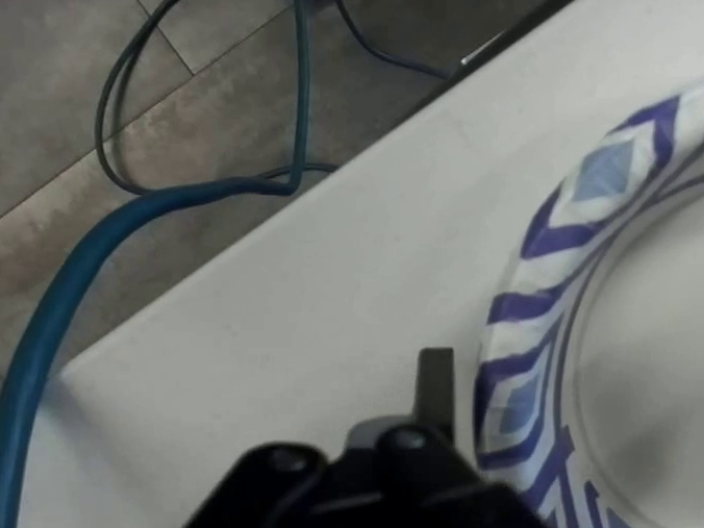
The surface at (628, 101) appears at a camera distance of 17.5 cm.
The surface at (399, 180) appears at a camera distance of 18.1 cm.
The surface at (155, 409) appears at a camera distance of 19.4 cm.
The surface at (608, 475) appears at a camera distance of 19.0 cm.
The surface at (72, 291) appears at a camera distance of 21.0 cm.
